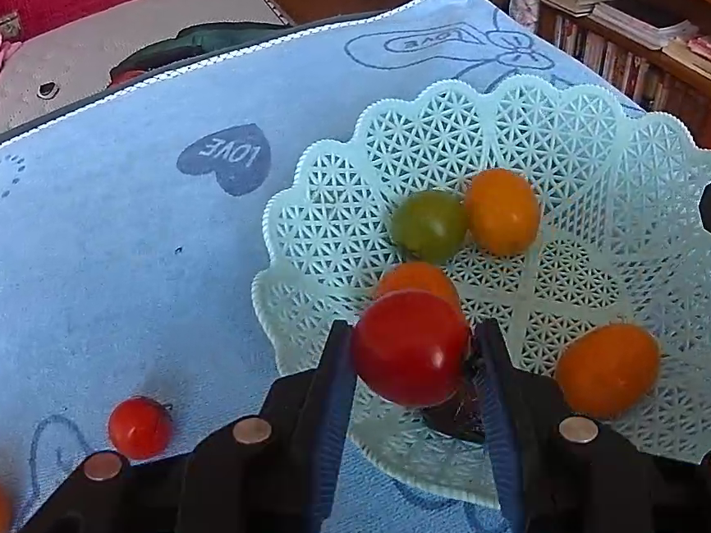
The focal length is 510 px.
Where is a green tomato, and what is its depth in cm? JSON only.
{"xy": [427, 225], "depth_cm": 22.6}
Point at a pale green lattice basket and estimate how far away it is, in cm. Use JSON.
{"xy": [684, 190], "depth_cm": 22.5}
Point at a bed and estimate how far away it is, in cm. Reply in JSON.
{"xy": [91, 39], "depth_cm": 147.7}
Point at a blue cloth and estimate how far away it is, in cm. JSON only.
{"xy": [90, 254], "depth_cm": 25.2}
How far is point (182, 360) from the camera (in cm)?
20.8
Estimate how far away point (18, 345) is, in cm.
20.2
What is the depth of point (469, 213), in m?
0.238
